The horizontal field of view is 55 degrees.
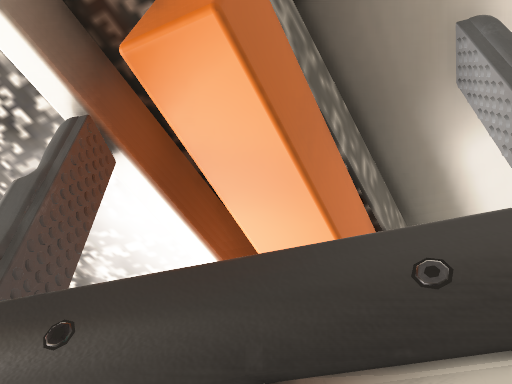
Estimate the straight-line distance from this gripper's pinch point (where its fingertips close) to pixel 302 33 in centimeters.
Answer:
4.3

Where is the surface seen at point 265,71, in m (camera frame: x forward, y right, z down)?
(0.128, 0.002, -0.032)

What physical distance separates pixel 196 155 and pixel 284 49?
0.04 metres

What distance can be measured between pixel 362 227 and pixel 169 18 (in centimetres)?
10.6

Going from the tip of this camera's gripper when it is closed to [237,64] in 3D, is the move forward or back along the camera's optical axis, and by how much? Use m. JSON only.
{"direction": "back", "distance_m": 0.032}

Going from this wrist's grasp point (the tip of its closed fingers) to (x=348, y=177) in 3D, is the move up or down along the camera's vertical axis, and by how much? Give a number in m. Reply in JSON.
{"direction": "down", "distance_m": 0.023}

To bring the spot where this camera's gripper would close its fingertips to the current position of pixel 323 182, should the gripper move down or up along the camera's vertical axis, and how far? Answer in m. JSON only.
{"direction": "down", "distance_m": 0.026}

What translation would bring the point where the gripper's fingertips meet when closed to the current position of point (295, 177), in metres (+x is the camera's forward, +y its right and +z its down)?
(-0.010, 0.008, 0.025)

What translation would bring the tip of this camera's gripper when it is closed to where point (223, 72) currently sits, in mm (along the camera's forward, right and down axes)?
(-30, -12, -1)

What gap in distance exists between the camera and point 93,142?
0.500ft

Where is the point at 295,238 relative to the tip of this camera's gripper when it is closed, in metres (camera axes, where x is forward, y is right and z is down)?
(0.008, 0.009, 0.044)

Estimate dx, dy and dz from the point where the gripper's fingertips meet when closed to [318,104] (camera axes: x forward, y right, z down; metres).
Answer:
(0.021, 0.018, -0.002)

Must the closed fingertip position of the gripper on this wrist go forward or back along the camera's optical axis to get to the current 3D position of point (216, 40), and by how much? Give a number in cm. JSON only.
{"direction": "back", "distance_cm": 3.5}

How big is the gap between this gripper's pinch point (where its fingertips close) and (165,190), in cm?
5.4

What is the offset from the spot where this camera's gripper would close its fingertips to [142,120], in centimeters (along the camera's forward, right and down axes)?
(2.7, -4.5, 0.3)

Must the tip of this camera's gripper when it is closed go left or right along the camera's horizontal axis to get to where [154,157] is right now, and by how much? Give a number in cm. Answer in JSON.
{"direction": "left", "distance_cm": 4.1}

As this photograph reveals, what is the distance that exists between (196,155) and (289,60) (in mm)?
41

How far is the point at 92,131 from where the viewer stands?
0.497 feet

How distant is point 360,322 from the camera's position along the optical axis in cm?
5.6

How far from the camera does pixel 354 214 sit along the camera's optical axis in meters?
0.18
